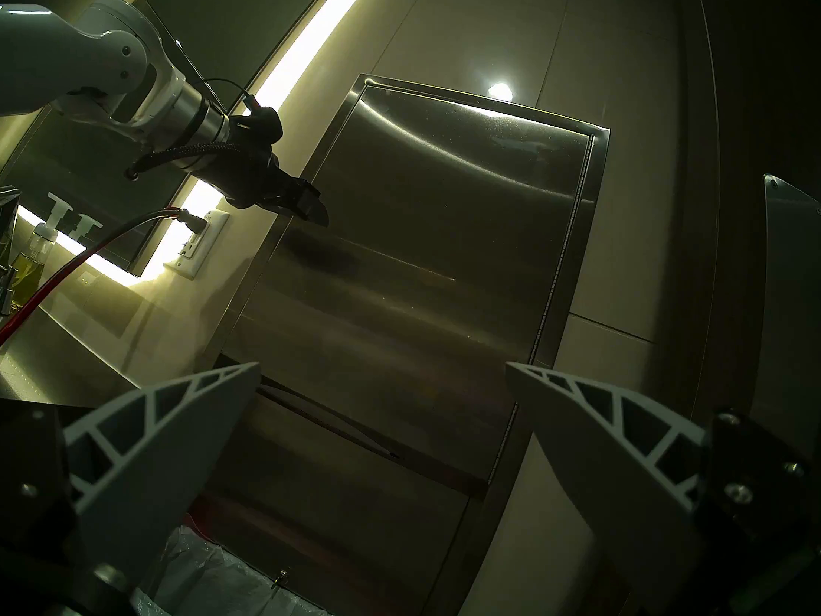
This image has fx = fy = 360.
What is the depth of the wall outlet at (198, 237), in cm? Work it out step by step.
True size ~ 11.9 cm
Endpoints: (178, 273), (215, 209)
Size in pixels = sqrt((215 - 178)**2 + (273 - 209)**2) = 74 px
Depth = focal length * true size / size in pixels = 360 * 11.9 / 74 = 57.9 cm
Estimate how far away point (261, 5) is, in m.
0.705
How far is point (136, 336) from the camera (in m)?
0.533
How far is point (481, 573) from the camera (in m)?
0.363
